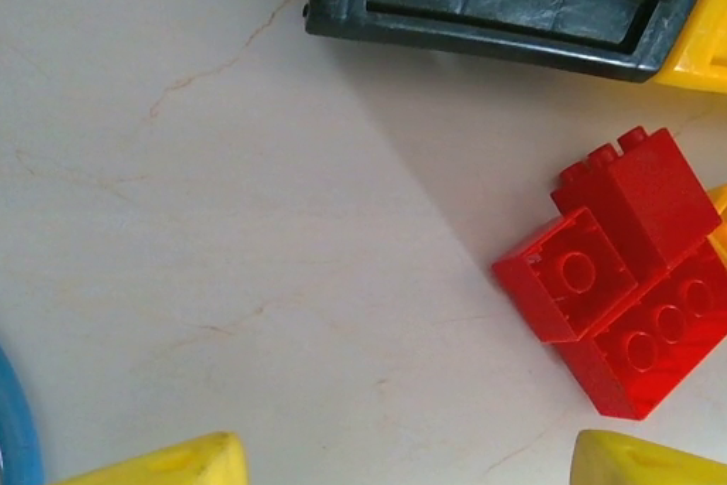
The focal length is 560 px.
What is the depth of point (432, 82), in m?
0.195
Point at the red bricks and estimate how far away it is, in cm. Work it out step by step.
Pixel: (625, 276)
Opposite edges: (560, 183), (702, 357)
Size in pixels = √((702 - 560)² + (357 - 183)²) = 225 px
Actual size ≈ 7.5 cm
Depth = focal length × actual size / size in pixels = 560 × 7.5 / 225 = 18.7 cm
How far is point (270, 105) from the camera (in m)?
0.174
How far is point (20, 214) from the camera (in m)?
0.146
